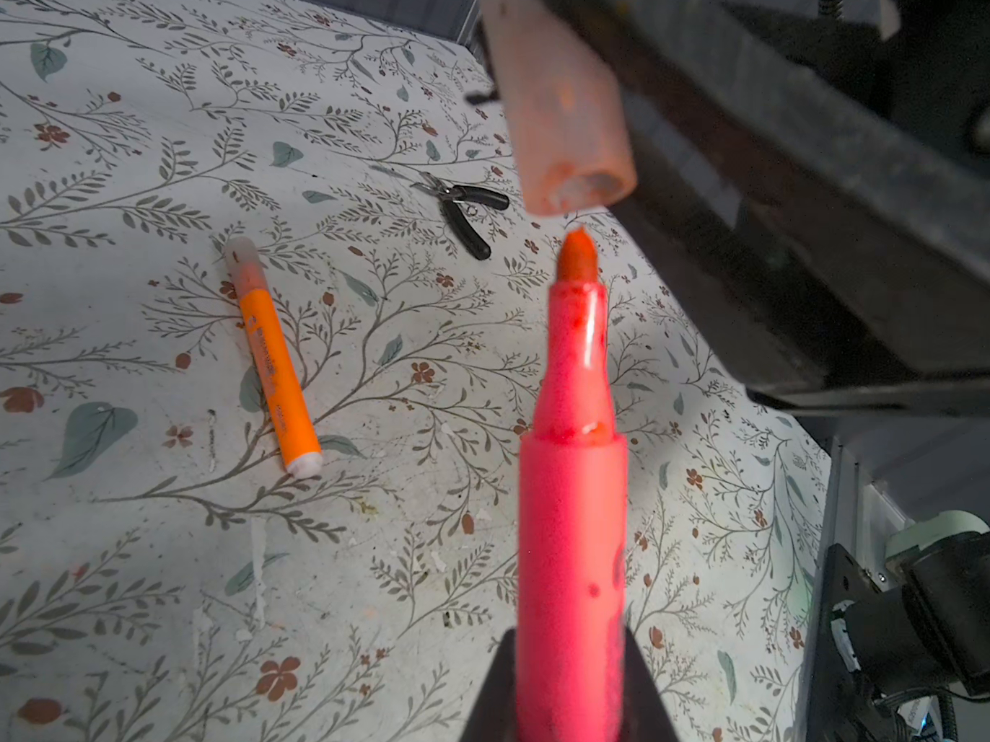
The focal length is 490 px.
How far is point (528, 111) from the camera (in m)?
0.061
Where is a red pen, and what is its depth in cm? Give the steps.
Position in the image: (551, 732)
Edge pixels: (519, 518), (625, 520)
Span in pixels = sqrt((625 - 519)**2 + (520 - 518)**2) = 106 px
Actual span ~ 1.4 cm
Distance from the camera = focal length * actual span / span in pixels = 490 * 1.4 / 106 = 6.5 cm
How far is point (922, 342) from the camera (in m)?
0.064
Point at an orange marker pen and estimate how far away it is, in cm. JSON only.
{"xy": [301, 451], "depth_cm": 21.8}
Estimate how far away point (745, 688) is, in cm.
30.9
